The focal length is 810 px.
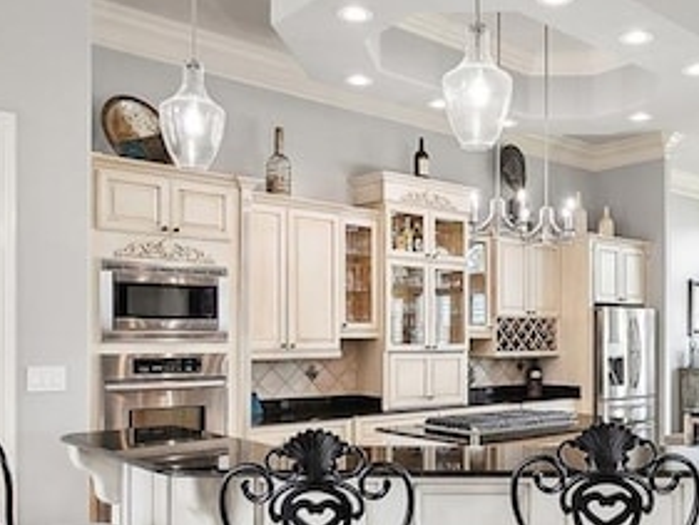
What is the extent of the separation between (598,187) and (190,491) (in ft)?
20.6

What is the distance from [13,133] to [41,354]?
3.28 ft

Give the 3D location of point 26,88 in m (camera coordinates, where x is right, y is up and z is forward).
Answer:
(-1.43, 0.77, 4.07)

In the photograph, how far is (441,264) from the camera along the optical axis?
6.00 m

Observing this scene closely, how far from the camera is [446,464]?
7.56ft

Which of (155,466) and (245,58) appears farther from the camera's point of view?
(245,58)

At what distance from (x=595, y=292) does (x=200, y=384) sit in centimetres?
365

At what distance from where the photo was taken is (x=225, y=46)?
5444 mm

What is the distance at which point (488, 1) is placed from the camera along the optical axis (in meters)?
3.47

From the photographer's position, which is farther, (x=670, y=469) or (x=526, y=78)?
(x=526, y=78)

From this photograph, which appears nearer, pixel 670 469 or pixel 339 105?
pixel 670 469

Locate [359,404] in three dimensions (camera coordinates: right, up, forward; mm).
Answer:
(84, -1015, 5751)

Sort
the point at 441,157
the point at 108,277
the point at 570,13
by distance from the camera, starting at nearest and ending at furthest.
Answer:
the point at 570,13
the point at 108,277
the point at 441,157

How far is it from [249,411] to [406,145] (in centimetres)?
255

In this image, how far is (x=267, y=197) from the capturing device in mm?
5232

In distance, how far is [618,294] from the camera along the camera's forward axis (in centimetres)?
696

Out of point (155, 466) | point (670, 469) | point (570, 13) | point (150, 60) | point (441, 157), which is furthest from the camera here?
point (441, 157)

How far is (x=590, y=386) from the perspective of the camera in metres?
6.67

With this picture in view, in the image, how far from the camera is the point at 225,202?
16.1 ft

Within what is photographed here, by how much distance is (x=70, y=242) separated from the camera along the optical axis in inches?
162

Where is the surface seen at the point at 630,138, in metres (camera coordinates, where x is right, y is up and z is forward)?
(2.60, 1.15, 7.31)

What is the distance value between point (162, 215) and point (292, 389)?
162 cm

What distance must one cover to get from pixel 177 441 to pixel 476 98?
159 cm
